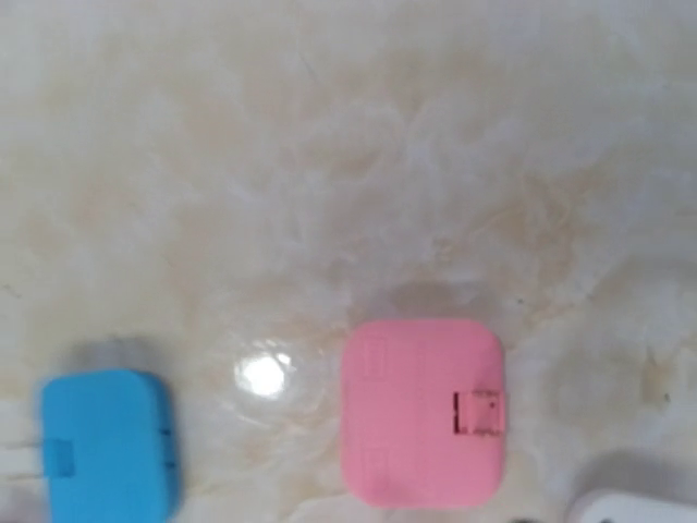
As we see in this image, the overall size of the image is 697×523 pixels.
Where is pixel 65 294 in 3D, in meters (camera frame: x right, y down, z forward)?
(-0.119, 0.014, 0.224)

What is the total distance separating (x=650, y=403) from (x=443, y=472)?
8.4 centimetres

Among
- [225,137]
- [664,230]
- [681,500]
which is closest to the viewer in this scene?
[681,500]

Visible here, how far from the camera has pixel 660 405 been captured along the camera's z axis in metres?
0.19

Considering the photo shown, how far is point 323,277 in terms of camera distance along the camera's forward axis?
21.3cm

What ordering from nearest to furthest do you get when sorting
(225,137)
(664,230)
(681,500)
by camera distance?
(681,500)
(664,230)
(225,137)

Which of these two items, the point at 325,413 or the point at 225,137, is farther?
the point at 225,137

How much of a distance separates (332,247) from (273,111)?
65 mm

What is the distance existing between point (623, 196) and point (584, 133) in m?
0.03

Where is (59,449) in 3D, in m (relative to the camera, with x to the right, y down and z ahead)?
(-0.110, 0.073, 0.195)

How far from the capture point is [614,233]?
0.667ft

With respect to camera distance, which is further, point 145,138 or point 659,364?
point 145,138

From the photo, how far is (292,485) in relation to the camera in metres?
0.20

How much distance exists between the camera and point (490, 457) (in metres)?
0.18

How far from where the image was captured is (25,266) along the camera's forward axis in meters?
0.23

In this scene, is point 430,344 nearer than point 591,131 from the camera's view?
Yes

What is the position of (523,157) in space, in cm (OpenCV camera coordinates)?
(7.2, -4.2, 21.3)

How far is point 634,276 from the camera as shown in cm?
19.9

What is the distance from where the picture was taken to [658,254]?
7.86 inches

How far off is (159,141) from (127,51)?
0.05 m

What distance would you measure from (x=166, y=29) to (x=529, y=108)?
169 millimetres

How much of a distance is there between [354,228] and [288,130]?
51 millimetres

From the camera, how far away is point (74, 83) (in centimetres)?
24.5
